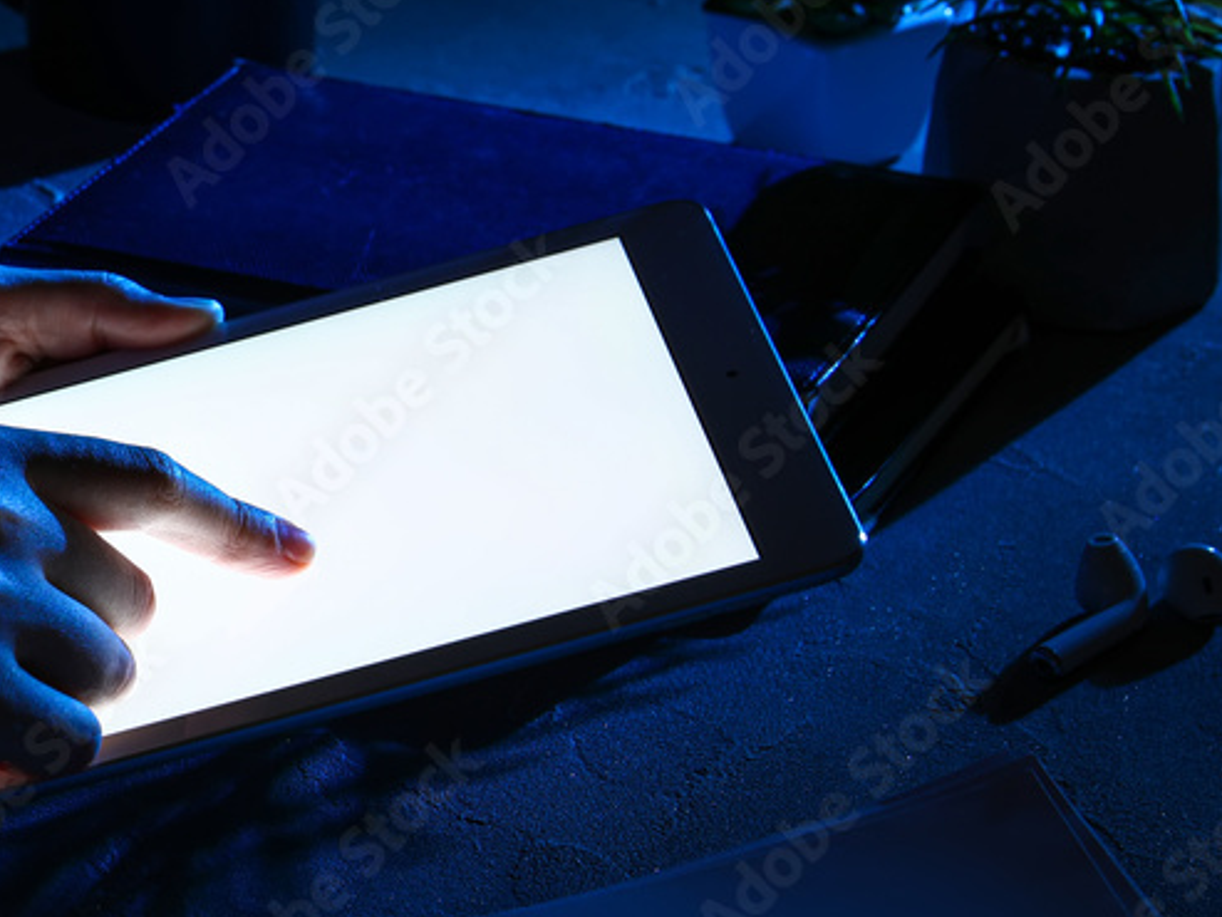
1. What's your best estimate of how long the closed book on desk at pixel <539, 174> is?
9.0 in
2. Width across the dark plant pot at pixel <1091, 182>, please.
3.3 in
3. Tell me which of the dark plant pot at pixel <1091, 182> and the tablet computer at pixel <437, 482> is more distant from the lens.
the dark plant pot
